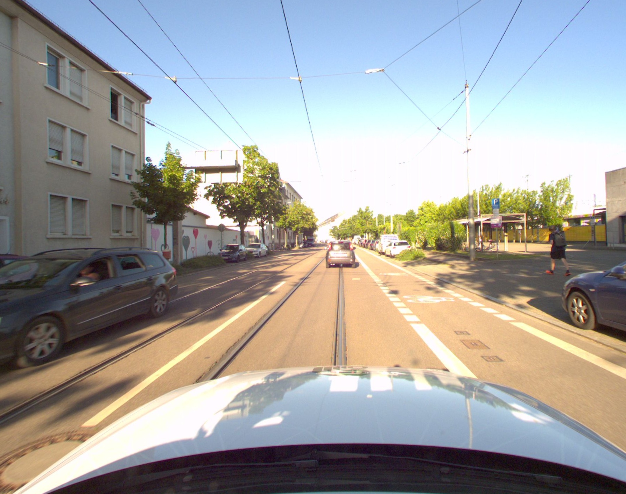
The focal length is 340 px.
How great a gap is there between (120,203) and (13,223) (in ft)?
19.8

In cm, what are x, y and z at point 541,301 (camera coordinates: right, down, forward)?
(532, 125, 757)

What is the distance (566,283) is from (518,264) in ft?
35.8

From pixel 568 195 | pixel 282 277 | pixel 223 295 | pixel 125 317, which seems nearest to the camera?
pixel 125 317

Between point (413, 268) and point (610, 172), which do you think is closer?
point (413, 268)

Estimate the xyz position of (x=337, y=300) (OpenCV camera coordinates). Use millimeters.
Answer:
(644, 1319, 8599)

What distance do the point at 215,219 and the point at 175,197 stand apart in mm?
40779

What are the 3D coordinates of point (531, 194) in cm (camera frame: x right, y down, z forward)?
(3006, -703, 4435)

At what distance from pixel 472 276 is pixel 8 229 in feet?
57.4

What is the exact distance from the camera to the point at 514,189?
50.1m

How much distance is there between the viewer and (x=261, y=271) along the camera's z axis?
1791 centimetres

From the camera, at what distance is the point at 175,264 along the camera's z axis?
27.1 ft

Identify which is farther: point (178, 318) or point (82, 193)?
point (82, 193)

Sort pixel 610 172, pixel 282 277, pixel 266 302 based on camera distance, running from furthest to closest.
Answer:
pixel 610 172, pixel 282 277, pixel 266 302

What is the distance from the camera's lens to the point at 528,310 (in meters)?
6.92

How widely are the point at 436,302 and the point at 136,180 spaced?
1919 cm

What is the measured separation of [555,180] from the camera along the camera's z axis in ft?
129

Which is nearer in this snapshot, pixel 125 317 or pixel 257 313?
pixel 125 317

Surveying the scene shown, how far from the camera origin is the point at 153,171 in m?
18.0

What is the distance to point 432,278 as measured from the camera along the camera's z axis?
44.1ft

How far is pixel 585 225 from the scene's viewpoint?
3786cm

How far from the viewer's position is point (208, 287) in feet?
38.9

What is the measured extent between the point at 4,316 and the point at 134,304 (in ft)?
6.52
